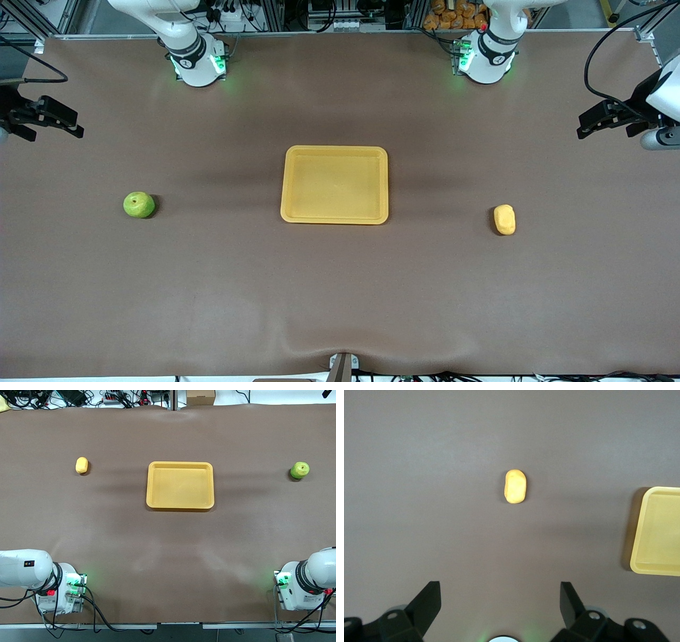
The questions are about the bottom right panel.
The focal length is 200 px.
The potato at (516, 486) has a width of 0.059 m.
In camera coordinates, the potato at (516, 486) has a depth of 0.537 m.
